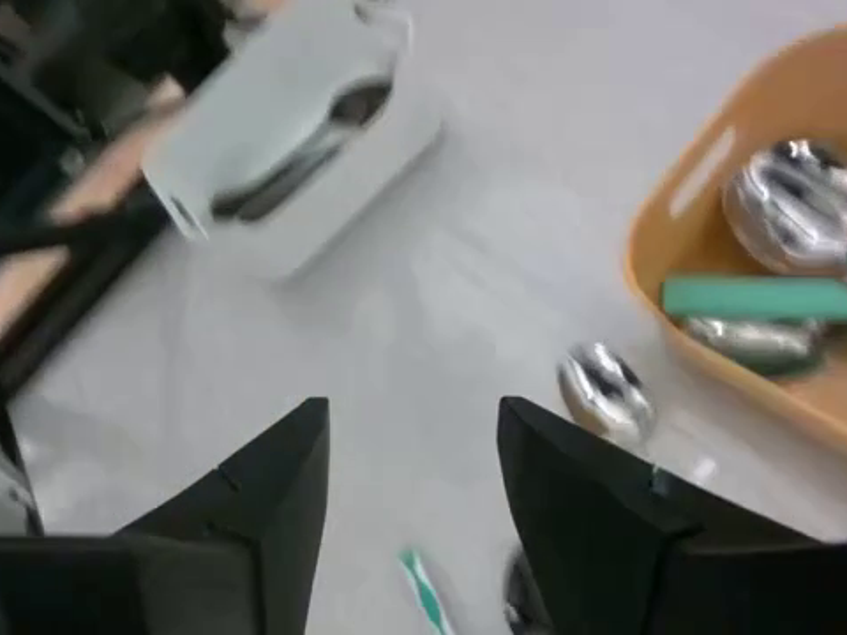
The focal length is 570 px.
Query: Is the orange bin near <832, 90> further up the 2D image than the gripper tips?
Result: yes
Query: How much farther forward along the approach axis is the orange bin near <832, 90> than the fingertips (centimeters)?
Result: 16
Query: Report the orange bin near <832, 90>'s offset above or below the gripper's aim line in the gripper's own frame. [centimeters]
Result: up by 6
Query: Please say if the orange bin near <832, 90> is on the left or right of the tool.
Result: right
